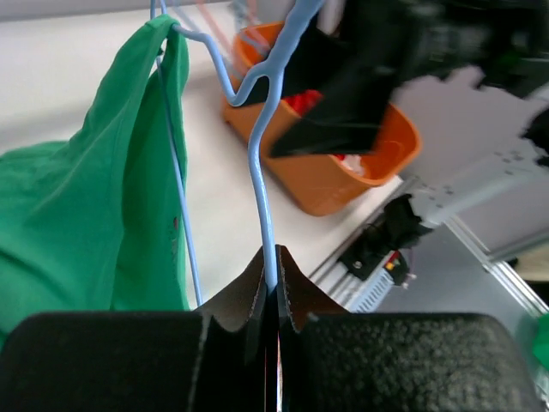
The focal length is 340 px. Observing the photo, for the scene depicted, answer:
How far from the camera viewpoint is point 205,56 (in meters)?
0.79

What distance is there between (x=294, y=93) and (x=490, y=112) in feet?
2.11

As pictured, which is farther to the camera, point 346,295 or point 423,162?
point 423,162

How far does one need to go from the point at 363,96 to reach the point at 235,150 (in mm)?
493

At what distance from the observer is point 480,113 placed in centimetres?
74.2

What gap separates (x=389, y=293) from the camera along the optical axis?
2.238 ft

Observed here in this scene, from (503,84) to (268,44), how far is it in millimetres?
516

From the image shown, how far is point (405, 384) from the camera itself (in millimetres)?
29

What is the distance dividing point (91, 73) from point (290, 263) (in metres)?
0.68

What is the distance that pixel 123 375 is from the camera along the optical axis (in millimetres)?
30

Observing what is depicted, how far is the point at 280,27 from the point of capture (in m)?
0.69

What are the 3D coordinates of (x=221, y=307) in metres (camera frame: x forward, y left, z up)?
(0.079, 0.013, -0.023)

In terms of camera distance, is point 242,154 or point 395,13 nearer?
point 395,13

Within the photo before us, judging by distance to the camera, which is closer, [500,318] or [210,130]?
[210,130]

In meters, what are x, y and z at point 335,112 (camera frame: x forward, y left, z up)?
(0.221, -0.039, 0.065)

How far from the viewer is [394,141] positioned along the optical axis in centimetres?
73.7

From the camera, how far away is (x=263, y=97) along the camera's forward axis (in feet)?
0.91

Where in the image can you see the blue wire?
[258, 172]
